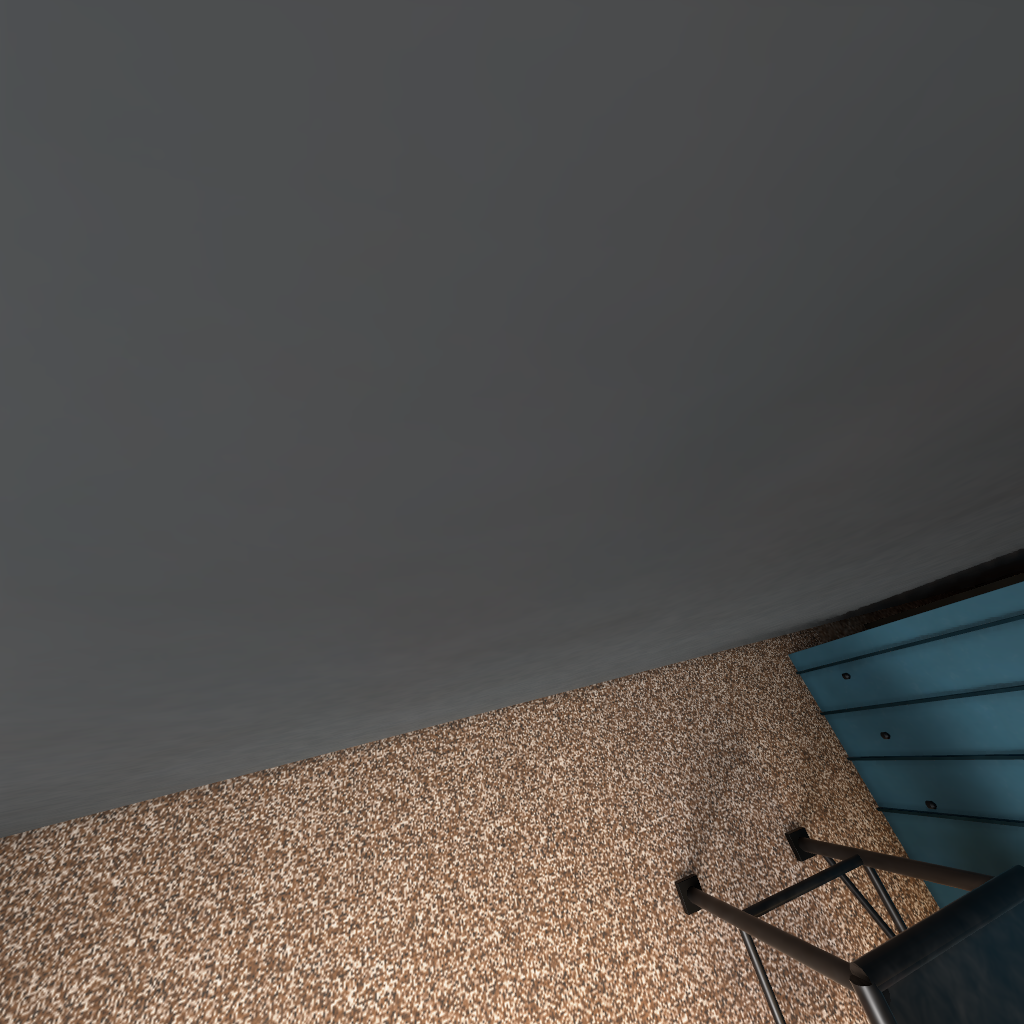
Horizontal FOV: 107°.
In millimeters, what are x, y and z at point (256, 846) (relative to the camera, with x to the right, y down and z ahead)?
(-1008, 1320, 1479)

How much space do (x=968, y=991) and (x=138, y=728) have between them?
1.96 m

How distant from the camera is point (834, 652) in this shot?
2036mm

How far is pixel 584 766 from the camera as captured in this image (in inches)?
71.08

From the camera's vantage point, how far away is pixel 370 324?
15.3cm

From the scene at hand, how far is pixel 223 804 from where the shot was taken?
153.0cm

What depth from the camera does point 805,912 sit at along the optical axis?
1636 millimetres

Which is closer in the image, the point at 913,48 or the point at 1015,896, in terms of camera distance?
the point at 913,48

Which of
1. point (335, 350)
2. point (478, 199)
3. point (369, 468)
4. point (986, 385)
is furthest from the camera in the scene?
point (986, 385)

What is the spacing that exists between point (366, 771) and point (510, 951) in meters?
0.86

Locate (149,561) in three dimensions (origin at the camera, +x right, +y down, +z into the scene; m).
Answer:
(-0.238, 0.033, 0.246)

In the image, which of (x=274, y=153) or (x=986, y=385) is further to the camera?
(x=986, y=385)

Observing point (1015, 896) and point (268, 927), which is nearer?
point (1015, 896)

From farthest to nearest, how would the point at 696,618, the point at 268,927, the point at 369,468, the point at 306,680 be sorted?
the point at 268,927 → the point at 696,618 → the point at 306,680 → the point at 369,468

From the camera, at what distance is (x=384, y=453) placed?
0.707 feet

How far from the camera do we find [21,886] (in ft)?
4.37

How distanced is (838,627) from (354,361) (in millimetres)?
3302

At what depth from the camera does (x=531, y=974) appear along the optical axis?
140.9 cm

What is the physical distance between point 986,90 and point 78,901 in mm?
2594

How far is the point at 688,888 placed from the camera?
159.3 centimetres

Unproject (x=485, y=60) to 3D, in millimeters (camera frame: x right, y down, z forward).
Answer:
(-7, -123, 102)

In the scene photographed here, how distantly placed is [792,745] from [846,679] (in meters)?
0.46

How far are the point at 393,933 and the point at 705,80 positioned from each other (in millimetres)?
2210
